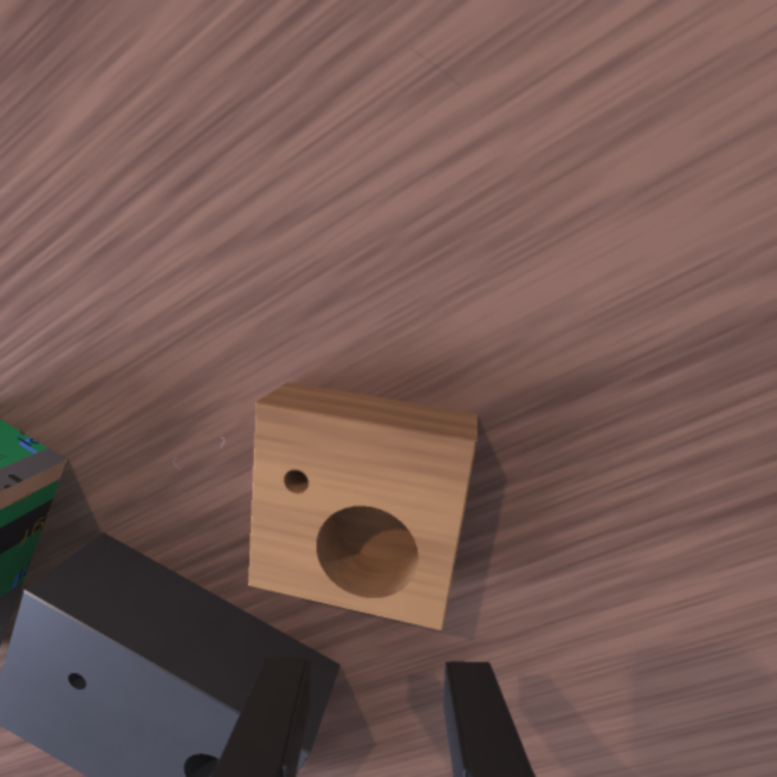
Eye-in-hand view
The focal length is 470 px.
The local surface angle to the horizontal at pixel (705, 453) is 0 degrees.
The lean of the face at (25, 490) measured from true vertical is 0 degrees.
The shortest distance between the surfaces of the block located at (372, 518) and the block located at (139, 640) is 3.5 cm.
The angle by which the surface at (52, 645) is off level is 0 degrees.
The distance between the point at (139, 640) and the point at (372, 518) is 8.7 cm.
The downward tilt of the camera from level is 72 degrees.
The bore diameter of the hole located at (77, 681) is 0.7 cm.
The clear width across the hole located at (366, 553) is 3.1 cm.
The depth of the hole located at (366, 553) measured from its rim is 2.0 cm.
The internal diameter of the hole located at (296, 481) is 0.8 cm.
